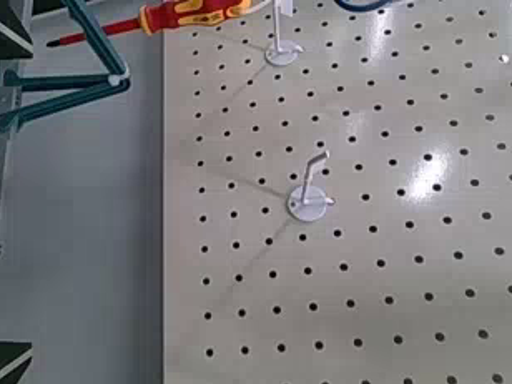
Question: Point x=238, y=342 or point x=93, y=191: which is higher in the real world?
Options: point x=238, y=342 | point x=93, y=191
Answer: point x=238, y=342

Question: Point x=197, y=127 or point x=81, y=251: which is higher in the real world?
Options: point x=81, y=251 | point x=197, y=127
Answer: point x=197, y=127

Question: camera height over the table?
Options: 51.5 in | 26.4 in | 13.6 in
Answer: 13.6 in

